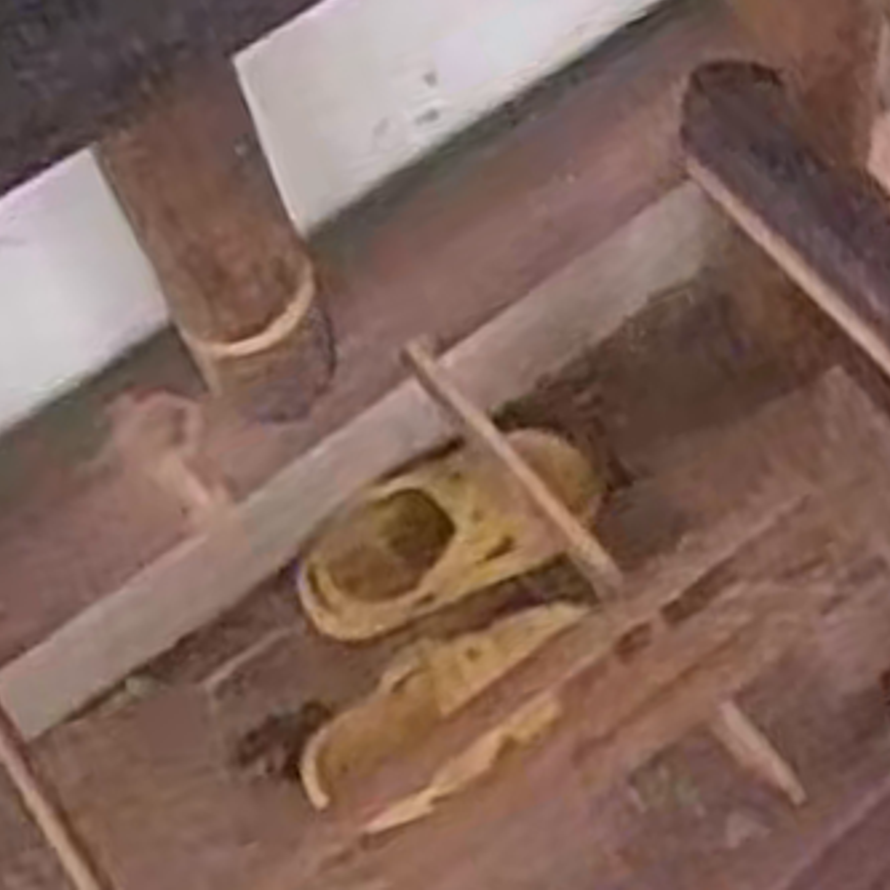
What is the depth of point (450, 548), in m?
1.137
